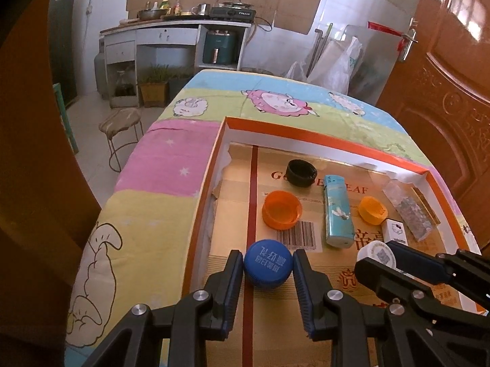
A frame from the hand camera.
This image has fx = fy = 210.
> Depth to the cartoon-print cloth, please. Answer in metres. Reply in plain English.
0.121 m from the camera.
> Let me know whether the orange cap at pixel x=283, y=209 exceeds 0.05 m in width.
nope
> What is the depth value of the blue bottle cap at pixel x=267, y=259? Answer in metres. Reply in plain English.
0.115 m, roughly.
